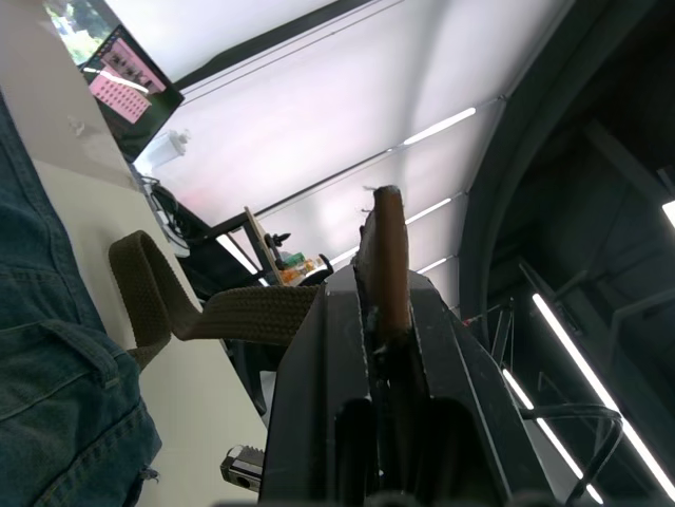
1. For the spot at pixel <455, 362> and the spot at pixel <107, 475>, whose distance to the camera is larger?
The spot at pixel <107, 475> is further.
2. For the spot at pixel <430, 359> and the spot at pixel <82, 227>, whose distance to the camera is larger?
The spot at pixel <82, 227> is further.
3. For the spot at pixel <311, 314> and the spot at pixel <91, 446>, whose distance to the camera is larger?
The spot at pixel <91, 446> is further.
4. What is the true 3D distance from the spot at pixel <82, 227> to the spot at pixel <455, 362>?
approx 38.0 cm
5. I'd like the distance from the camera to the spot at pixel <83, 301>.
I'd say 29.6 cm.
